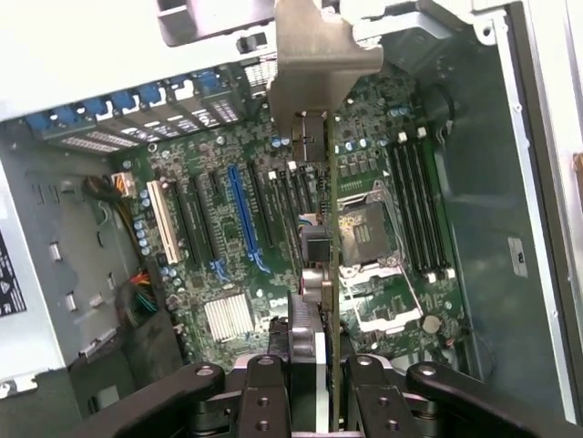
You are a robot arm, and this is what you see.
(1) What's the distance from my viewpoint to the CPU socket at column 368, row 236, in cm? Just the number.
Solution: 37.7
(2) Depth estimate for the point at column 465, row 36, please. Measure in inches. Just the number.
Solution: 9.2
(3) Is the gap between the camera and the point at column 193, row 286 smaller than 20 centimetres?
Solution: no
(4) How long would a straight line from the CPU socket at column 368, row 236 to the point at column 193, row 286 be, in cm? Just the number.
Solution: 19.2
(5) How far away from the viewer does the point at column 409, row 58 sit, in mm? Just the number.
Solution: 295
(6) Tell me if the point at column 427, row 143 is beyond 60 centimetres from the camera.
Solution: no
